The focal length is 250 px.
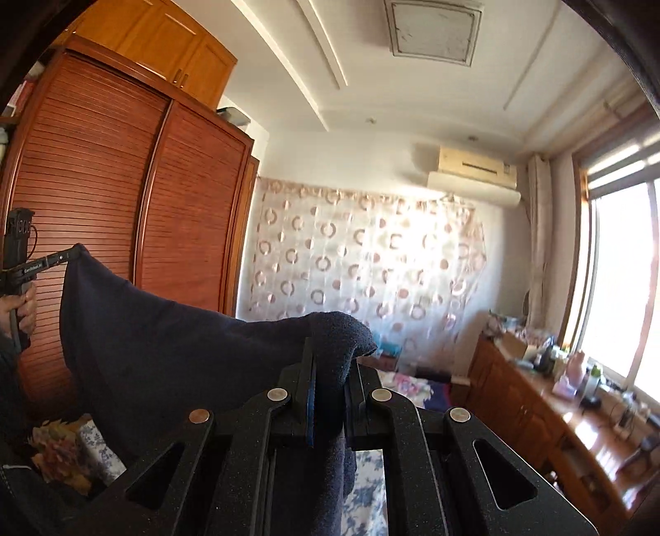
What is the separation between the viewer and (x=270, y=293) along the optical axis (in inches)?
100.67

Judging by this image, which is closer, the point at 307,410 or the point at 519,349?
the point at 307,410

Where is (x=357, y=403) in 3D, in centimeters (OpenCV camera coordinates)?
(0.9, 4.0, 8.0)

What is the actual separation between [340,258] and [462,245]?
1.10 metres

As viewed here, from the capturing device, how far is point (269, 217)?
2498 mm

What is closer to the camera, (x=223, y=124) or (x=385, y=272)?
(x=223, y=124)

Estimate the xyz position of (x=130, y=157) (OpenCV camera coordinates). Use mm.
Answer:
(-790, -504, 702)

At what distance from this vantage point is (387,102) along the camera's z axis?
1.56 m

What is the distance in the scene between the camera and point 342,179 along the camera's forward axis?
227.9cm

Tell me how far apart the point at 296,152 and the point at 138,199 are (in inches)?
75.76

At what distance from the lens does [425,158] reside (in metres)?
2.04

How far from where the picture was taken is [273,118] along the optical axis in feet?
6.86

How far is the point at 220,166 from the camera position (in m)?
1.22

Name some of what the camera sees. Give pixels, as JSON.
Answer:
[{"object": "low wooden cabinet", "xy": [536, 412]}, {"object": "navy garment", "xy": [165, 351]}, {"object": "wooden wardrobe", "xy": [103, 206]}]

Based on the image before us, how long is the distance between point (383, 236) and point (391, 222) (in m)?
0.15

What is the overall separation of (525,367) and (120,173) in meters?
2.42

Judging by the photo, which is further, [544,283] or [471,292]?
[471,292]

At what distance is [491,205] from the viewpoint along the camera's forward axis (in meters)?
1.89
